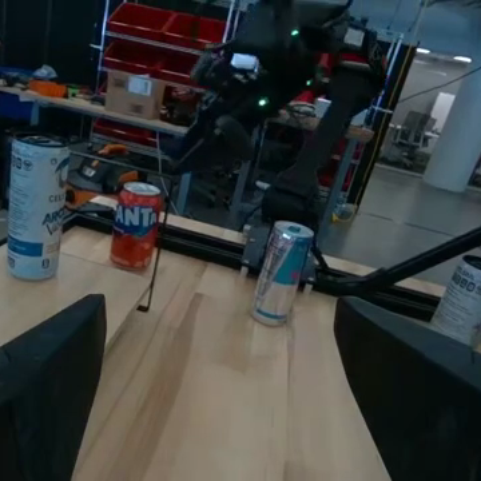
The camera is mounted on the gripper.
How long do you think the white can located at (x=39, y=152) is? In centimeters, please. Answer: About 15.8 cm
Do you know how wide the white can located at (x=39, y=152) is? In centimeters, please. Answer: About 5.6 cm
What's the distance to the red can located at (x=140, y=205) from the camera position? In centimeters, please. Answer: About 61.8 cm
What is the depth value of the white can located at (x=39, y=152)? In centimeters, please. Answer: About 43.3 cm
